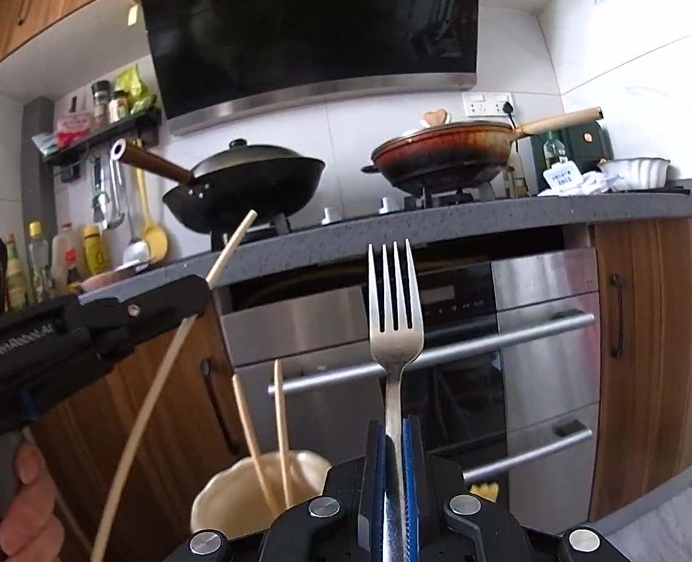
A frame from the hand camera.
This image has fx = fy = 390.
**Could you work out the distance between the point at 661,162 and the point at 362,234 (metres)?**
0.754 metres

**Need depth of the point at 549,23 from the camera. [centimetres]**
99.7 centimetres

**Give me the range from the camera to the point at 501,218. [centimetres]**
50.1 centimetres

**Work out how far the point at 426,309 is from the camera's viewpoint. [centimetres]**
53.6 centimetres

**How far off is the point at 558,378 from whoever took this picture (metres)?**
0.558 metres

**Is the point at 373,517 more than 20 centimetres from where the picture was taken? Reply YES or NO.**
NO

